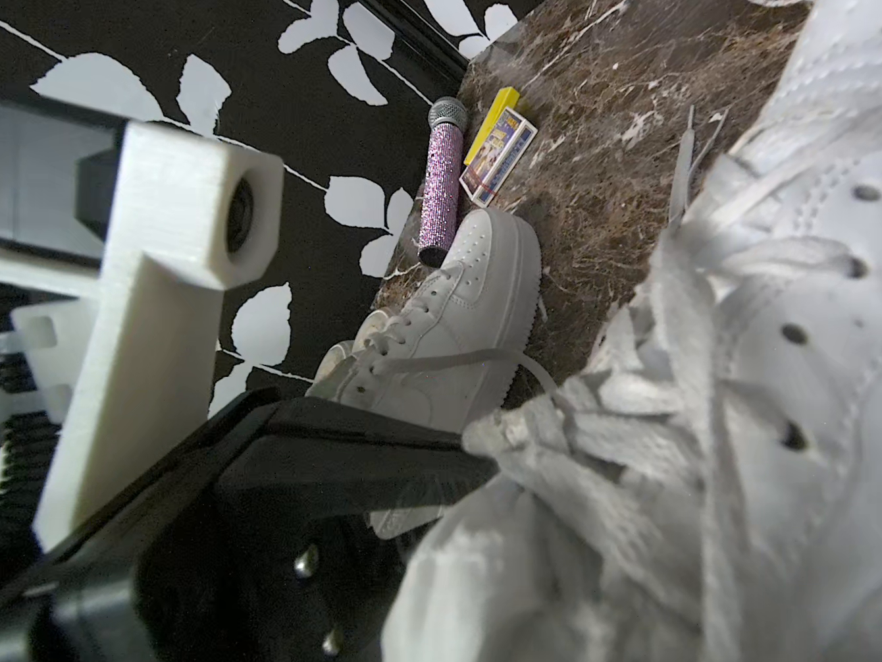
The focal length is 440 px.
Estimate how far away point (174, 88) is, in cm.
52.3
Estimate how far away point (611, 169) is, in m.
0.315
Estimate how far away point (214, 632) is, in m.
0.089
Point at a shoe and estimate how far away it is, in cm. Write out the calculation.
Pixel: (470, 310)
Edges: (409, 300), (508, 390)
Size in the image = sqrt((508 - 409)^2 + (390 - 300)^2) = 134 px
True size: about 8.8 cm
Depth = focal length * true size / size in the image = 440 * 8.8 / 134 = 28.9 cm
